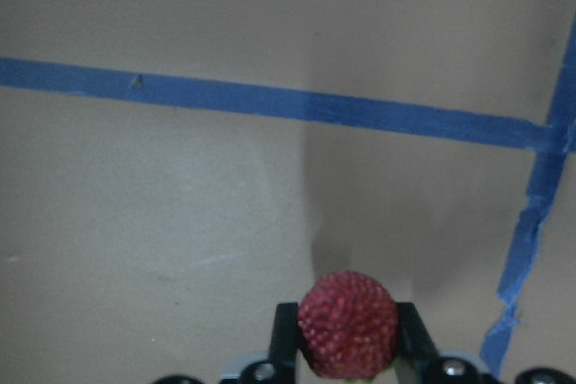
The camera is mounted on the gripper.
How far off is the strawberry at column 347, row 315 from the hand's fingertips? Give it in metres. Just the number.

0.028

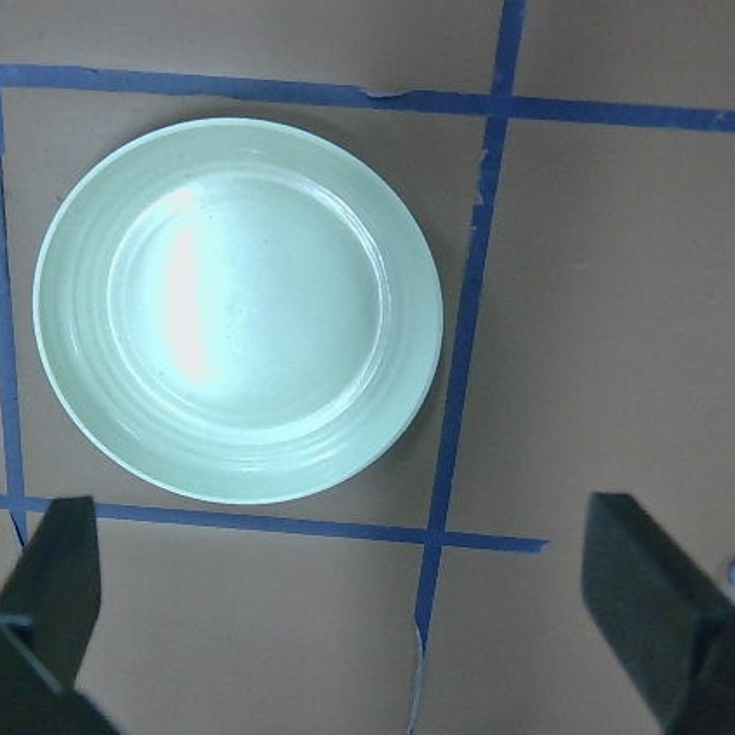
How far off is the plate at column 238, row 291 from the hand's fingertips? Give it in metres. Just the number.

0.253

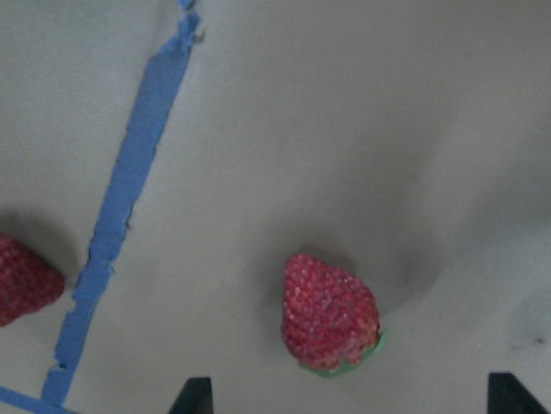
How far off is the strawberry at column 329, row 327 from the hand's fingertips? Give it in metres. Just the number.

0.042

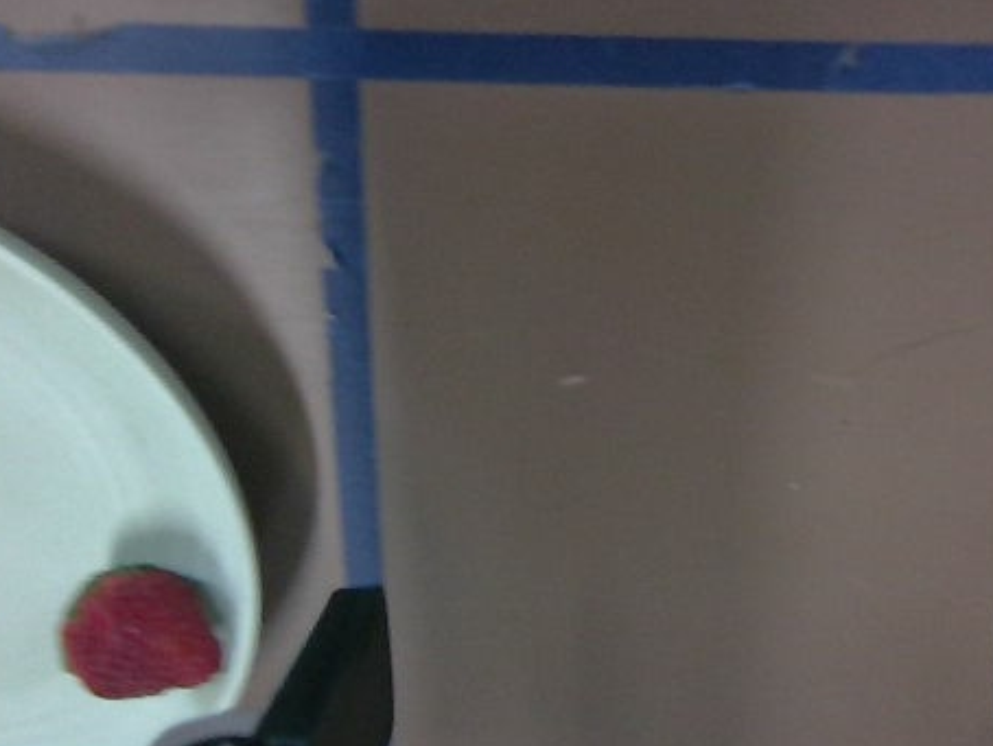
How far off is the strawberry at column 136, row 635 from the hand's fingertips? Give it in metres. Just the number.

0.145

